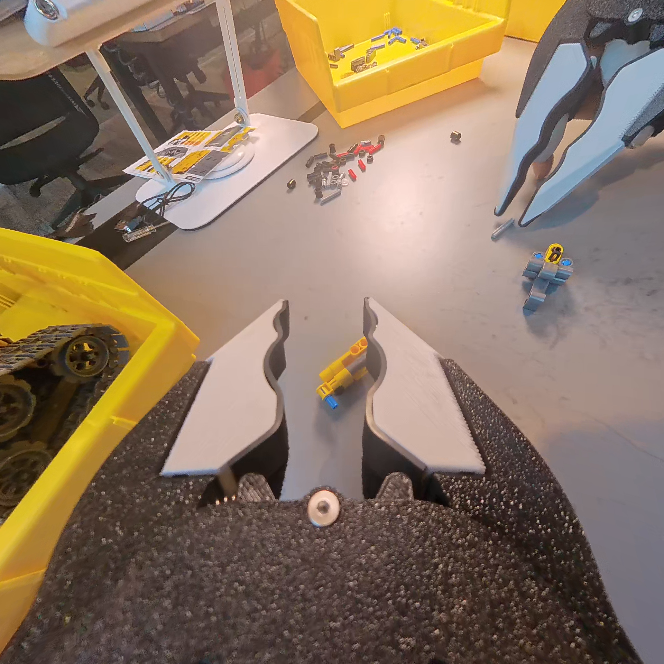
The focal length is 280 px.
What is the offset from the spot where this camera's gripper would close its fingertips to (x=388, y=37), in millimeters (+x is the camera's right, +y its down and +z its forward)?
(96, -488, 322)

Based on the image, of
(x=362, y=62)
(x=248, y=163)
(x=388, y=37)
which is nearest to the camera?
(x=248, y=163)

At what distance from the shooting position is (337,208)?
0.28 meters

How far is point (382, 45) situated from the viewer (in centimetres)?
45.5

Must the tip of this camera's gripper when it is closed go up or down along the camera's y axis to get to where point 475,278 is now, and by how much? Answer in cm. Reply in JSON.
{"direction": "up", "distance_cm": 2.6}

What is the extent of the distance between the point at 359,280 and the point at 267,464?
181mm

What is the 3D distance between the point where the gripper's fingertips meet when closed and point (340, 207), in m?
0.17

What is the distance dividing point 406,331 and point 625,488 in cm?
13.6

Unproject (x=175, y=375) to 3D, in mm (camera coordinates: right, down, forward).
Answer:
(-104, 28, 184)

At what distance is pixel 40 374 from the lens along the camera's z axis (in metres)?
0.20

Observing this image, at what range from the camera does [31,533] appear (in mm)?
130

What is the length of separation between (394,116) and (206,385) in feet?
1.34

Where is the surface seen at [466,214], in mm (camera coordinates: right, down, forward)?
(117, -103, 243)

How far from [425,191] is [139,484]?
299mm

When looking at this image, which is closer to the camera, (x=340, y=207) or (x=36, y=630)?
(x=36, y=630)

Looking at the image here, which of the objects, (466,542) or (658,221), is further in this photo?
(658,221)

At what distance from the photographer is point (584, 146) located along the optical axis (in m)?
0.18

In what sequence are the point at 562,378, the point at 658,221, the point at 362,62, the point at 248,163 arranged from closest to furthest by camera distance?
1. the point at 562,378
2. the point at 658,221
3. the point at 248,163
4. the point at 362,62

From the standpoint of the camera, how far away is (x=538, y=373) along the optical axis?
0.547 feet

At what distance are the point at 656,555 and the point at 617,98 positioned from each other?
0.24m

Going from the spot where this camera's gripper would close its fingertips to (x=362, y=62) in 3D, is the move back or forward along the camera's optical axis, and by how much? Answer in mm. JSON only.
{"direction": "forward", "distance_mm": 273}

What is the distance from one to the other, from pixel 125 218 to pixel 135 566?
411mm

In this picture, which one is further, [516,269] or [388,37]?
[388,37]

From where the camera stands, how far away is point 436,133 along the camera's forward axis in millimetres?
313

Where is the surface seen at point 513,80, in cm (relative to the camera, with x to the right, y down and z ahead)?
(21.8, -30.2, 33.5)

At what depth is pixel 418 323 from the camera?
0.654 feet

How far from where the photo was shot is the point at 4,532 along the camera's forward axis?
12.9cm
